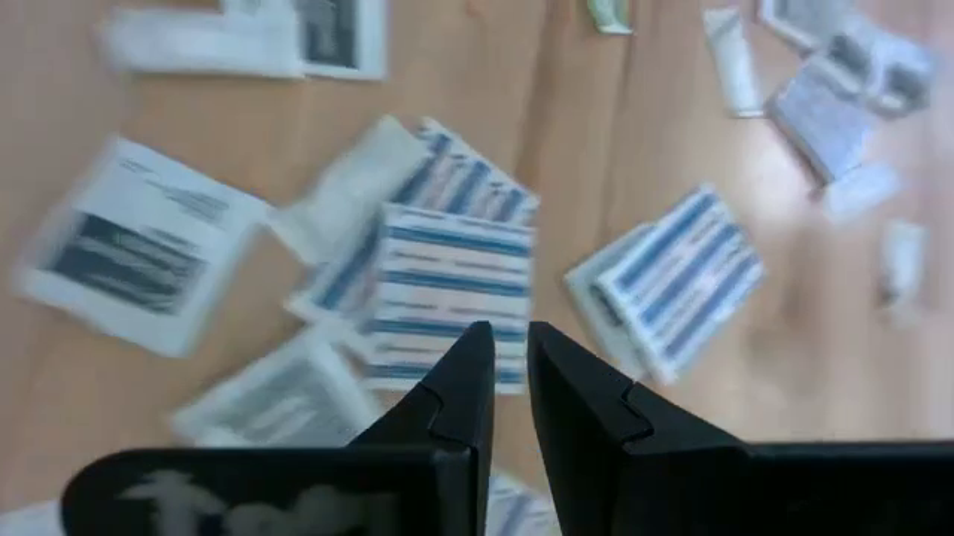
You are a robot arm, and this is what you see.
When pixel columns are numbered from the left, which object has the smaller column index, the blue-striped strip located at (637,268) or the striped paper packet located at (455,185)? the striped paper packet
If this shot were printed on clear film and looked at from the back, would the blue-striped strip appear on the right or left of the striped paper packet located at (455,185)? left
